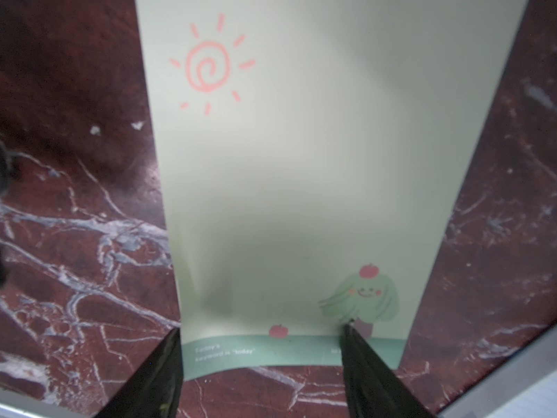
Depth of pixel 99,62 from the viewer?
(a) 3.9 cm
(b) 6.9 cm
(b) 6.9 cm

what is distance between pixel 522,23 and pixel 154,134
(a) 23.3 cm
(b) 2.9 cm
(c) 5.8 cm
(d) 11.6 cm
(d) 11.6 cm

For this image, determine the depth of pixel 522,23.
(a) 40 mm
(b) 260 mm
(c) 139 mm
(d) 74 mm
(d) 74 mm

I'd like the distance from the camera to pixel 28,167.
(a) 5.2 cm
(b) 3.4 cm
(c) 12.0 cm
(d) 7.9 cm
(d) 7.9 cm

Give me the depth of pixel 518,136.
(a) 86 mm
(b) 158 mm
(a) 86 mm

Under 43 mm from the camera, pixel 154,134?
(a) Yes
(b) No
(b) No

